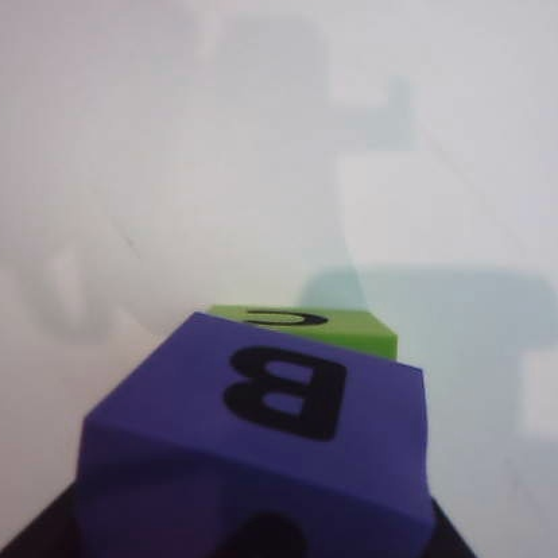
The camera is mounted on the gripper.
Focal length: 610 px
<question>What distance along the pointing axis separates the jaws from the green block seen at x=351, y=329? (Unit: millimeters) Digits only.</question>
<answer>62</answer>
<question>Looking at the image, is the green block seen at x=351, y=329 situated on the gripper's left or right?</question>
<answer>right</answer>
<question>How far away is the purple block seen at x=258, y=453 from the hand's fingertips? (Unit: millimeters) Digits only.</question>
<answer>17</answer>
